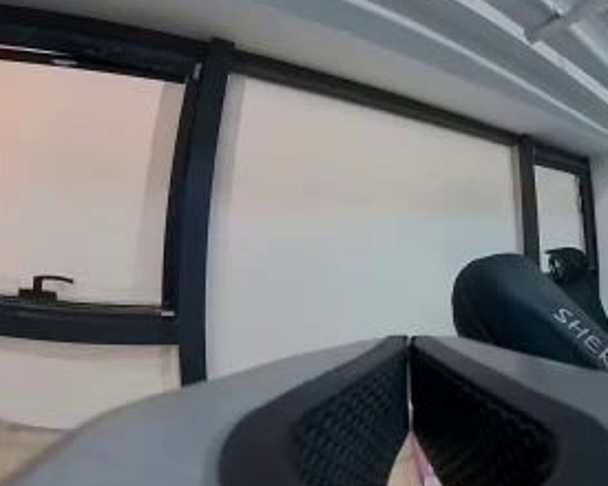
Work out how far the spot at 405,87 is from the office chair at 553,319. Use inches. 53.0in.
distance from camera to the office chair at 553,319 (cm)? 13.4cm.
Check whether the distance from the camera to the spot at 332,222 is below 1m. No.
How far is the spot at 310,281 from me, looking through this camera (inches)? 49.2in.
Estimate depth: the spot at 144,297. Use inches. 42.4in.
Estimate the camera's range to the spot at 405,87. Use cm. 124.9cm.
